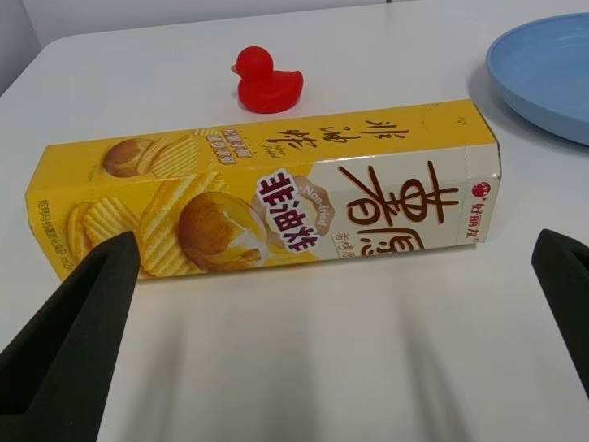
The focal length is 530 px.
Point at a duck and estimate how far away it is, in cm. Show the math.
Location: (268, 88)
Edge pixels: (234, 65), (294, 103)
Apparent size = sqrt((294 - 234)**2 + (103 - 65)**2) = 71 px
Real size ~ 5.1 cm
Distance = focal length * real size / apparent size = 530 * 5.1 / 71 = 38.1 cm
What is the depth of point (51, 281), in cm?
27.5
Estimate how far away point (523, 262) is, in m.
0.256
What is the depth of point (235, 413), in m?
0.207
